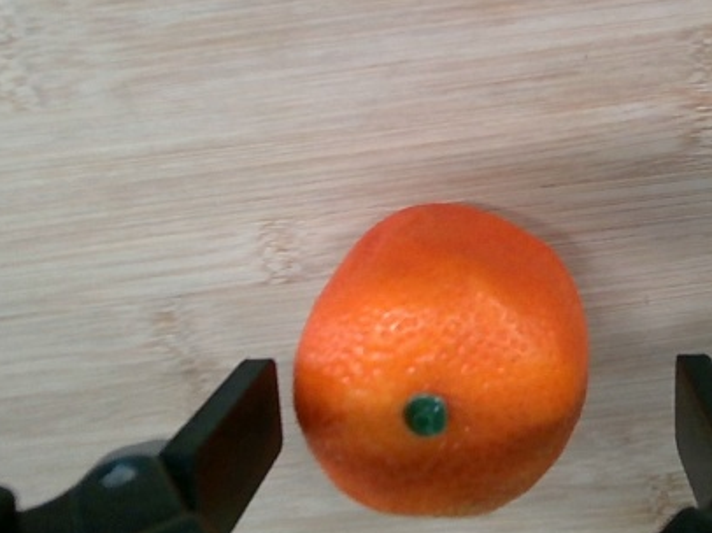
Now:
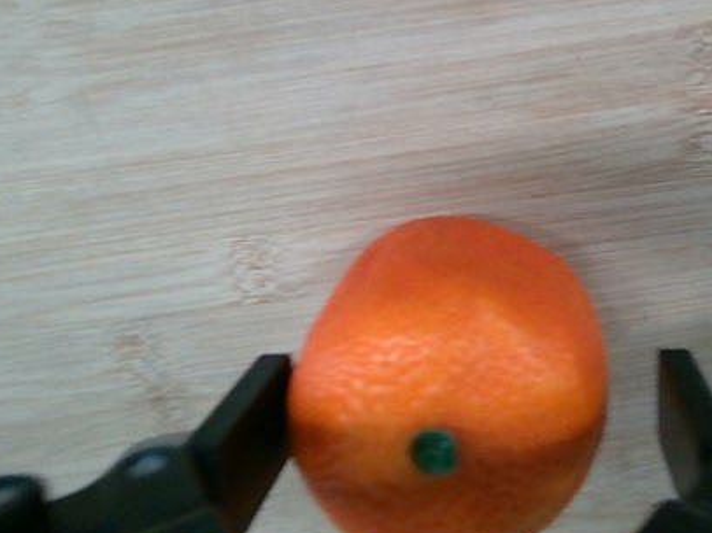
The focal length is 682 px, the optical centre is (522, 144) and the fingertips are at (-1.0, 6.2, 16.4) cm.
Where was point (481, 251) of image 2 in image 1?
[476, 235]
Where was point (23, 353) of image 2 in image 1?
[67, 326]
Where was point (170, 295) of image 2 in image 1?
[204, 274]
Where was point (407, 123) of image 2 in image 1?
[426, 116]
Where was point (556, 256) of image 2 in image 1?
[547, 243]
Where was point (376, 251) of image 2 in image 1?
[379, 232]
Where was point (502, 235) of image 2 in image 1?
[497, 222]
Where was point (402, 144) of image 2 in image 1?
[421, 136]
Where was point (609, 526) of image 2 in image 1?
[610, 497]
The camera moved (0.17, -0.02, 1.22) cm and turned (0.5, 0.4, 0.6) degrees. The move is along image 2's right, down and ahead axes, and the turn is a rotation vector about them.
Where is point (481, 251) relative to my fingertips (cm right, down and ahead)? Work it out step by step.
In image 1: (476, 235)
Lens distortion: small
Corrected for the turn = (476, 235) rotated by (-0.5, -0.4, -0.6) degrees = (472, 242)
Shift in x = 472 - 481 = -9 px, too small to triangulate
Depth: about 14.8 cm
Right of the camera = (x - centre x) * depth / focal length = (481 - 522) * 14.8 / 682 = -0.9 cm
Down from the camera = (y - centre y) * depth / focal length = (251 - 144) * 14.8 / 682 = 2.3 cm
From the fingertips = (right, down, depth) - fingertips = (-0.9, 2.3, 14.8) - (-1.0, 6.2, 16.4) = (0.1, -3.9, -1.6) cm
Between the fingers? no
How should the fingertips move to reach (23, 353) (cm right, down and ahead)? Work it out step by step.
In image 1: (67, 326)
Lens distortion: small
Corrected for the turn = (67, 326) rotated by (-0.5, -0.4, -0.6) degrees = (61, 338)
Shift in x = 61 - 23 = 38 px
Pixels from centre = 61 - 522 = -461 px
Depth = (focal length * move right - pixels from centre * move ahead) / shift = (682 * 0.17 - (-461) * 1.22) / 38 = (115.94 - (-562.42)) / 38 = 678.36 / 38 = 17.9 cm
Right of the camera: about -13.3 cm
Down from the camera: about 5.5 cm
From the fingertips = (right, down, depth) - fingertips = (-13.3, 5.5, 17.9) - (-1.0, 6.2, 16.4) = (-12.3, -0.7, 1.5) cm
Between the fingers? no
